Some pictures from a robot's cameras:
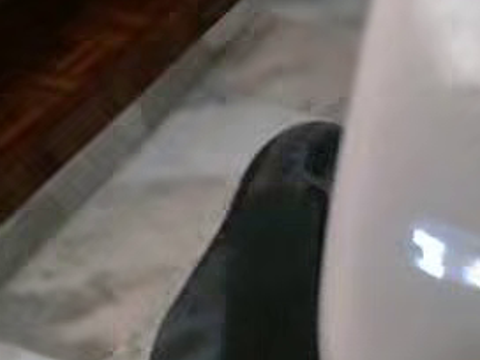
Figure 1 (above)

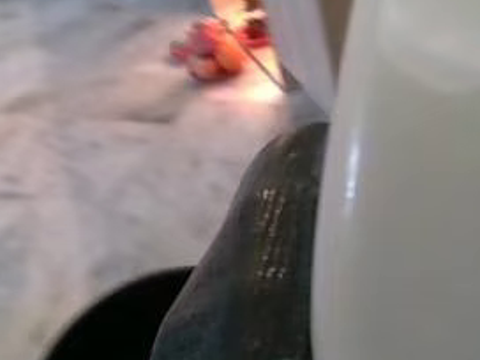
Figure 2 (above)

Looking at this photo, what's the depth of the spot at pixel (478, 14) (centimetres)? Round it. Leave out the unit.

6

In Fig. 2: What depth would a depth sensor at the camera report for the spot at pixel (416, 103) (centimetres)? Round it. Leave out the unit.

6

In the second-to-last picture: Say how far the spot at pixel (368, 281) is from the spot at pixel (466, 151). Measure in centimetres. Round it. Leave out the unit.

2

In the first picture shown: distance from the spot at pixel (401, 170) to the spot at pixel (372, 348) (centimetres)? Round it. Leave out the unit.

2

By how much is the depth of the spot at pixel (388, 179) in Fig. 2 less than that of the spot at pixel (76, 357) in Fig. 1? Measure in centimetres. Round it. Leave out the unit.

104

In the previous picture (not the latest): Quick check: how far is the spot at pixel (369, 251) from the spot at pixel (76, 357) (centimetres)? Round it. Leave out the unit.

109

